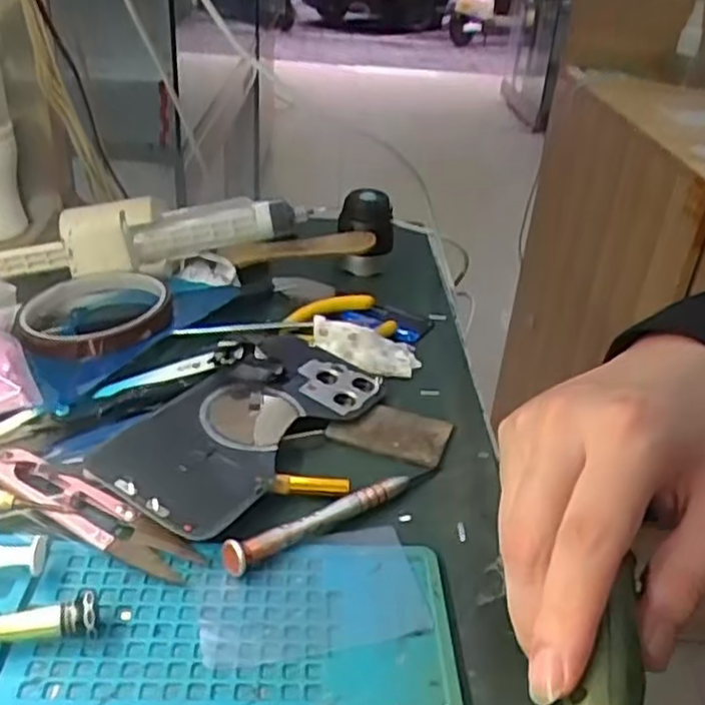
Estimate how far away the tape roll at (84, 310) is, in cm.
42.9
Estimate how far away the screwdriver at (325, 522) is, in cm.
31.7
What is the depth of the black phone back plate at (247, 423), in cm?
35.7
